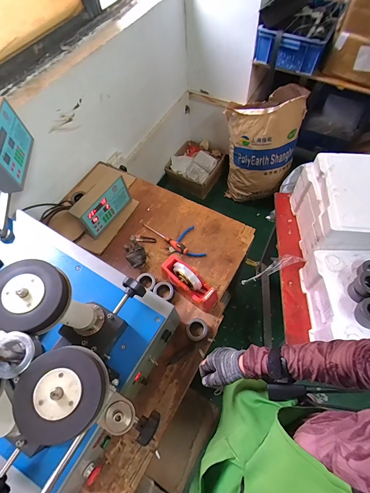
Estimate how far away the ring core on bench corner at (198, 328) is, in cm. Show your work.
Opposite edges: (196, 318), (196, 342)
Actual size parallel to the image plane ≈ 7.7 cm
Apparent size = 342 - 318 = 24 px
Focal length ≈ 270 px
Distance from the camera = focal length · actual size / apparent size = 270 · 7.7 / 24 = 86.6 cm
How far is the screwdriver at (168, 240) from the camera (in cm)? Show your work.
Opposite edges: (143, 225), (188, 250)
Actual size parallel to the image plane ≈ 19.4 cm
Apparent size = √((188 - 143)² + (250 - 225)²) = 51 px
Distance from the camera = focal length · actual size / apparent size = 270 · 19.4 / 51 = 102.7 cm
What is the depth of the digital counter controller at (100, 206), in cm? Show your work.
Opposite edges: (81, 223), (125, 181)
Actual size parallel to the image plane ≈ 22.8 cm
Apparent size = √((125 - 81)² + (223 - 181)²) = 61 px
Distance from the camera = focal length · actual size / apparent size = 270 · 22.8 / 61 = 100.9 cm
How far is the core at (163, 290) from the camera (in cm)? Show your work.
Opposite edges: (155, 284), (174, 296)
Actual size parallel to the image plane ≈ 7.4 cm
Apparent size = √((174 - 155)² + (296 - 284)²) = 22 px
Distance from the camera = focal length · actual size / apparent size = 270 · 7.4 / 22 = 90.8 cm
